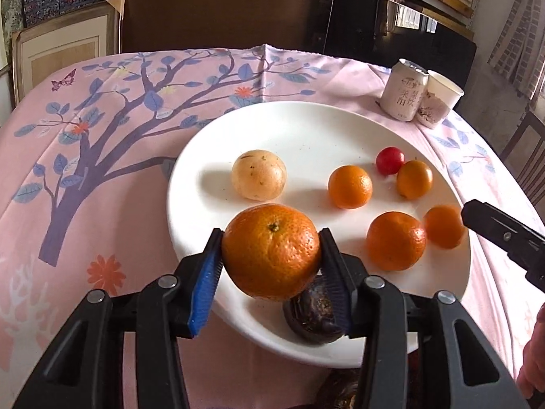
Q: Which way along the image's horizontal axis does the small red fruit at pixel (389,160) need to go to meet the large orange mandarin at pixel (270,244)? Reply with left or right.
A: Left
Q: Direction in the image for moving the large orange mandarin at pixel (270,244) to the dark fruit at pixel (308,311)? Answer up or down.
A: Down
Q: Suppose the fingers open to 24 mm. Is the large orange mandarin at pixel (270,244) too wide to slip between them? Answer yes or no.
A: Yes
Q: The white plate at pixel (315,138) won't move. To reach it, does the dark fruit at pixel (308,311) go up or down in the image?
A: Up
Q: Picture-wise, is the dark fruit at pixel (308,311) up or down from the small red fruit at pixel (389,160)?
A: Down
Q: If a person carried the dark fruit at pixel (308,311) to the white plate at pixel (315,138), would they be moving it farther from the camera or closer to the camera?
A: Farther
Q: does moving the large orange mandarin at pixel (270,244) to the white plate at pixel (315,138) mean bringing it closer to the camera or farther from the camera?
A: Farther
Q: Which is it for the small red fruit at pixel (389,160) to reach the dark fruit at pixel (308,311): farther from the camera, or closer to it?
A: Closer
